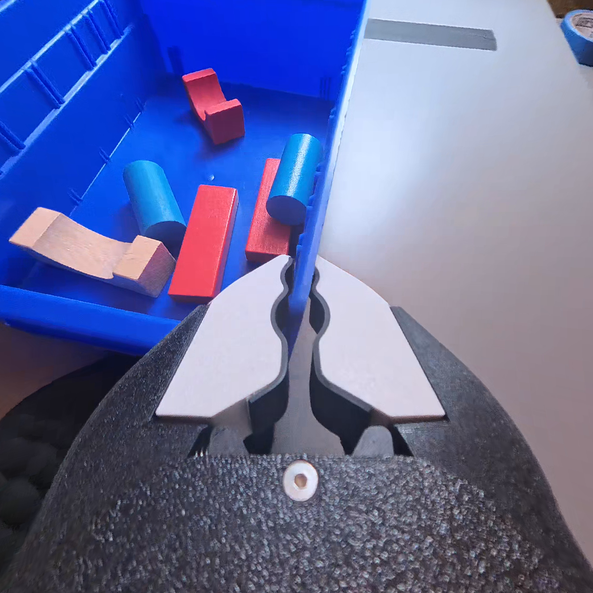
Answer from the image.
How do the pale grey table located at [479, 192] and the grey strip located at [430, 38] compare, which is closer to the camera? the pale grey table
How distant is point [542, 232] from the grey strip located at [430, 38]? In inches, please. 11.3 in
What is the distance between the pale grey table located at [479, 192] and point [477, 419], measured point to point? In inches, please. 9.8 in
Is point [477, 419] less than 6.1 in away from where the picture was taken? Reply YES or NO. YES
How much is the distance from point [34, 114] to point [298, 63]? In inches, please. 8.5 in
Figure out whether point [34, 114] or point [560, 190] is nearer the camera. point [34, 114]
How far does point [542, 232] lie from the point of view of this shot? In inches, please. 9.2 in
